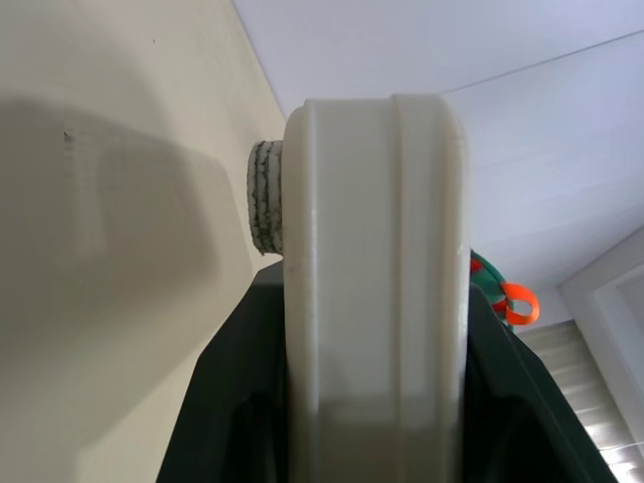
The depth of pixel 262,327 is 6.6 cm.
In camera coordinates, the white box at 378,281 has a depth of 6.0 cm.
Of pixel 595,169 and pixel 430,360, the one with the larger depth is pixel 595,169.
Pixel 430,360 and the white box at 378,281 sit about 1.4 cm from each other.
